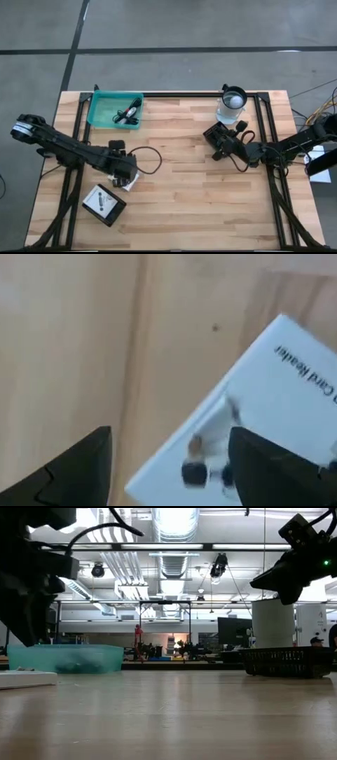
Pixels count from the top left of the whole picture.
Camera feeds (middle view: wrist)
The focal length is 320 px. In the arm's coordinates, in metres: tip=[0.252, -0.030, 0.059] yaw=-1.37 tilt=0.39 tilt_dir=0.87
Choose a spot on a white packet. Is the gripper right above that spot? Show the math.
White packet: at (296, 407)
Spot straight below the gripper: (190, 418)
Error right in the image ≈ 0.049 m
Error up in the image ≈ 0.007 m
Image right, in the arm's axes = (cos(yaw), sin(yaw)) = (cos(-1.37), sin(-1.37)) = (0.199, -0.980)
Image up, in the arm's axes = (-sin(yaw), cos(yaw)) = (0.980, 0.199)
Move = error right × image right + error up × image up = 0.049 × (0.199, -0.980) + 0.007 × (0.980, 0.199) = (0.017, -0.047) m
Goal = tip + move = (0.252, -0.030) + (0.017, -0.047) = (0.269, -0.077) m
Length of the move = √(0.017² + (-0.047)²) = 0.050 m
Lined up (within 0.02 m)? 0.050 ≥ 0.02, so no
